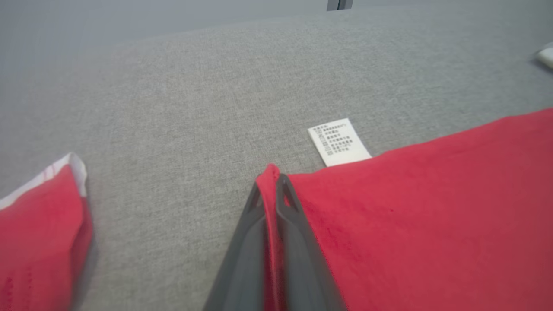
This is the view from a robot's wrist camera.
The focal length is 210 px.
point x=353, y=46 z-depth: 192 millimetres
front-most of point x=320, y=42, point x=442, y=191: point x=442, y=191
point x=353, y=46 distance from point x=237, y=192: 170 millimetres
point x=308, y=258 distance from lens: 62 millimetres
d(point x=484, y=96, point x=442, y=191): 105 millimetres
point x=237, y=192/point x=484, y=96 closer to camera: point x=237, y=192
